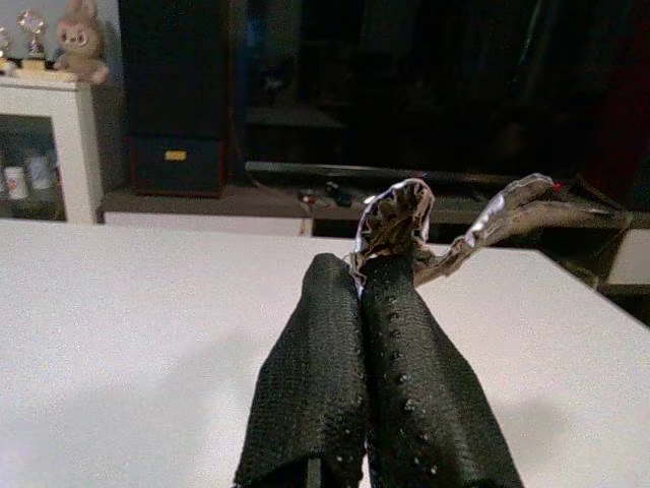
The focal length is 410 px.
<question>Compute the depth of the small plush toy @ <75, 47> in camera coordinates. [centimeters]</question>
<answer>The small plush toy @ <75, 47> sits about 103.5 centimeters away.</answer>
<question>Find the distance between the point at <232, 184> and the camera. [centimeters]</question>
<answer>117.1 centimeters.</answer>
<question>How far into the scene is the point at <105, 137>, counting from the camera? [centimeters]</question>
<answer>Roughly 102.3 centimeters from the viewpoint.</answer>
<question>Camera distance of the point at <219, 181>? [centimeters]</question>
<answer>It's about 104.5 centimeters away.</answer>
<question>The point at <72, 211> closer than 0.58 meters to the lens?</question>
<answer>no</answer>
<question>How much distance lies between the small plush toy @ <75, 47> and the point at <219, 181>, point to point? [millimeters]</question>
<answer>494 millimeters or so.</answer>
